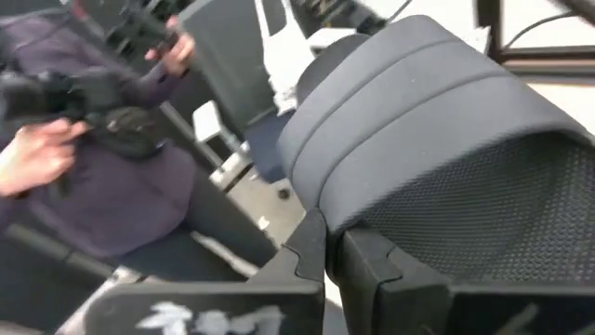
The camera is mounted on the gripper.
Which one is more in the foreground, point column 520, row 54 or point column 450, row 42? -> Point column 450, row 42
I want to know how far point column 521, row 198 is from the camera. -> 12.2 cm
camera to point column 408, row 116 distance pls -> 9.2 cm
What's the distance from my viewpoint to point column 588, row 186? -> 10.8 cm
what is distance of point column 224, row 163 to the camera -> 263.5 cm
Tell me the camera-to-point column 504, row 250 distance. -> 12.3 cm
